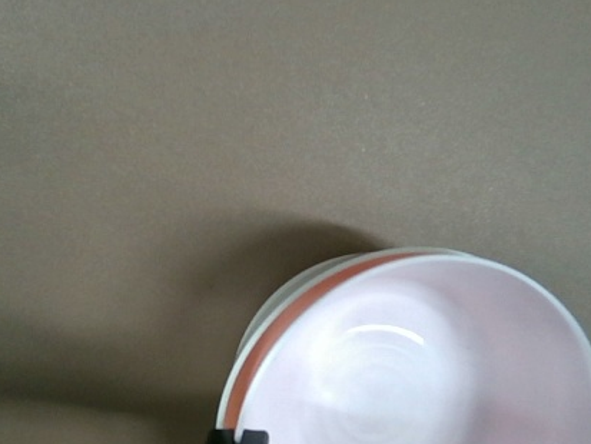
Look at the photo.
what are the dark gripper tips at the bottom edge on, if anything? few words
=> looks like the bowl's rim
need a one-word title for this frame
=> Bowl
Tell me how far into the scene the white bowl near 294,294 sits, measured from the camera. Measure in m. Format: JSON
=> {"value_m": 0.174}
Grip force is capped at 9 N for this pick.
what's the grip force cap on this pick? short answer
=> 9 N
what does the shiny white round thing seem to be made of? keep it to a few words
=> glossy plastic or ceramic
